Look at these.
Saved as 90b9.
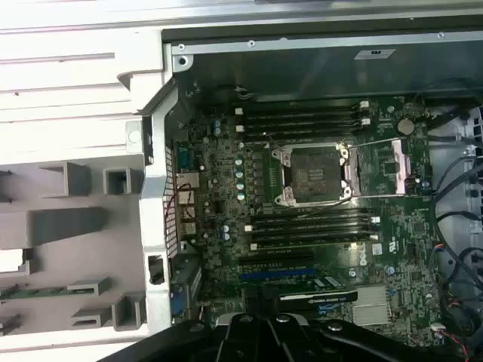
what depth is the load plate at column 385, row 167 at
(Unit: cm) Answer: 36.5
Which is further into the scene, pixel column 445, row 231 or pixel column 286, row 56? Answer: pixel column 445, row 231
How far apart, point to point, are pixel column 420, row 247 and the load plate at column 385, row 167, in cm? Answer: 10.6
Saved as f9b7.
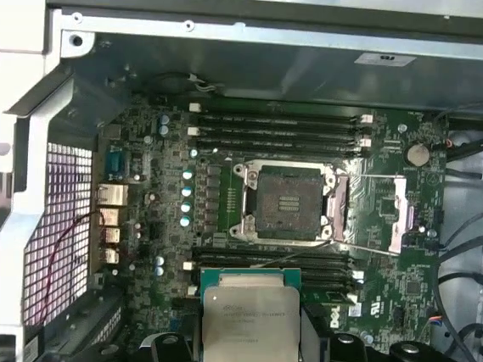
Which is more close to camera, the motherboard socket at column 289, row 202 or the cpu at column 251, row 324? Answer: cpu
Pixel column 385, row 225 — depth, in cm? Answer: 31.3
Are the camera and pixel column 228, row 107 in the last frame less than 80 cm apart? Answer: yes
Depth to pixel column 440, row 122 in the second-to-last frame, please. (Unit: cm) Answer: 37.6
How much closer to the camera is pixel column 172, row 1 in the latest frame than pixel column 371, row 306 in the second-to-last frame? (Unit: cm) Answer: 20.2
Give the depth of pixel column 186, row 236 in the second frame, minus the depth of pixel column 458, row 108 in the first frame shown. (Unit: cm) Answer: -7.3
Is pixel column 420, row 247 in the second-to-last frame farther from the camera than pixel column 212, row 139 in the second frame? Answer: yes
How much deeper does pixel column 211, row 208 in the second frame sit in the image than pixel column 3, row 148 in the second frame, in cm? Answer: 13.6
